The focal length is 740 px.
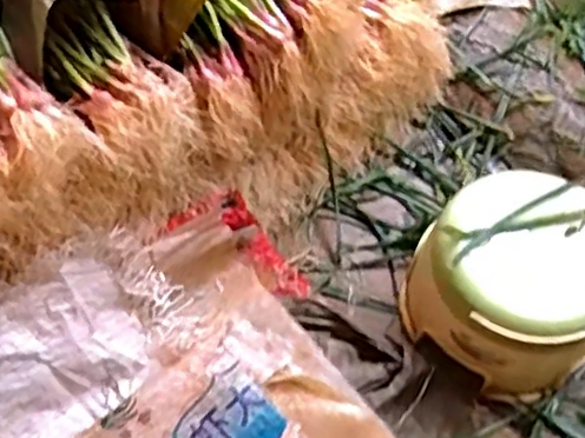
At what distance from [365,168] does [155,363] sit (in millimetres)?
471

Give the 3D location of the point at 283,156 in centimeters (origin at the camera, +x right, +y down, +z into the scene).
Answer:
(-1.4, -9.7, 114.5)

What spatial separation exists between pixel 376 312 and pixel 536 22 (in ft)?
2.115

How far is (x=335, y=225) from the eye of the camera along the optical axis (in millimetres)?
1163

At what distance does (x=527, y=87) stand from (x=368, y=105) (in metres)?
0.304

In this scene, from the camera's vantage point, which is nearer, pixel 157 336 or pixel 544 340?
pixel 544 340

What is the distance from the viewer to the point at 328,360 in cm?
101.6

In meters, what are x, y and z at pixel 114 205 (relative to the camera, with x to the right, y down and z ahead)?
(-0.223, -0.017, 0.939)

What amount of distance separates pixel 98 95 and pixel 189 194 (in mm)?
214

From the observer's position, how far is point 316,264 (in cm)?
113.0

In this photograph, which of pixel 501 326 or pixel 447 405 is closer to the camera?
pixel 501 326

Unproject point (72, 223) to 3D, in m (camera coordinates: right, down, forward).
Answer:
(-0.264, 0.005, 0.900)

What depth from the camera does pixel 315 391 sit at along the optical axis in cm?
98.1

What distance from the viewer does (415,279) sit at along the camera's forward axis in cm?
106.1

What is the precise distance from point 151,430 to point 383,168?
56.4 centimetres

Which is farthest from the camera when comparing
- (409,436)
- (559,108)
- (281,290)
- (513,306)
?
(559,108)

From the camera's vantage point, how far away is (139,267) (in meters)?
0.977

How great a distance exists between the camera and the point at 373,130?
1221 millimetres

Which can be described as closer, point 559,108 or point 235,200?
point 235,200

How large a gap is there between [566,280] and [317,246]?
385mm

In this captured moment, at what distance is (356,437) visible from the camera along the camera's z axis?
0.952m

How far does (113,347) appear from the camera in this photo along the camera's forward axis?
0.966 metres

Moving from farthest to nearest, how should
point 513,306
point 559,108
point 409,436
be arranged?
1. point 559,108
2. point 409,436
3. point 513,306
